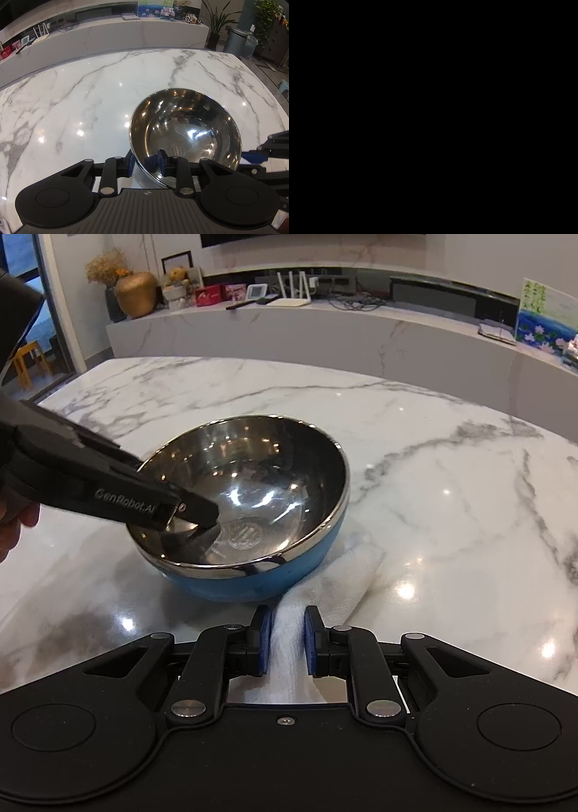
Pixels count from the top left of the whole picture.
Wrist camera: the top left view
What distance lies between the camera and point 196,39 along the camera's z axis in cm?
127.0

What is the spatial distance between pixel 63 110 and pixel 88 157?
0.120 m

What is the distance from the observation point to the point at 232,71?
0.362 m

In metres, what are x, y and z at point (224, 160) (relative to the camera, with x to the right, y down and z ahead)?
(0.088, 0.046, 0.130)

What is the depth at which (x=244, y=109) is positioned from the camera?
0.862 feet

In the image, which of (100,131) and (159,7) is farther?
(159,7)

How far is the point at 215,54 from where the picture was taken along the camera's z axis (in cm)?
42.8

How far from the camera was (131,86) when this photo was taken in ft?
0.910

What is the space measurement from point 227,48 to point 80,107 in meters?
1.818

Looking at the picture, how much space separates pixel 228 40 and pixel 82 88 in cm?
178.3

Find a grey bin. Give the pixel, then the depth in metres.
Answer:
[235, 41], 1.171 metres

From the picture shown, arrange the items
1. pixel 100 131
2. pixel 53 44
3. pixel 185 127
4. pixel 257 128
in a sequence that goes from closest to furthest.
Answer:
1. pixel 185 127
2. pixel 100 131
3. pixel 257 128
4. pixel 53 44

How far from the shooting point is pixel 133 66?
0.324 meters

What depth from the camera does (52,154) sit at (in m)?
0.176

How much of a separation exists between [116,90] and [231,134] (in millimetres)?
221

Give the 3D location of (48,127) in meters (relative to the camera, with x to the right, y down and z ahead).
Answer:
(-0.187, 0.014, 0.205)

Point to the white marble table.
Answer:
(72,100)

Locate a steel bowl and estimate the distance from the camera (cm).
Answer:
(186,133), 17.1 cm

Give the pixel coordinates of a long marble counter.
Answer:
(108, 36)

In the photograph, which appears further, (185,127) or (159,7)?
(159,7)

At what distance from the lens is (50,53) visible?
0.946 meters
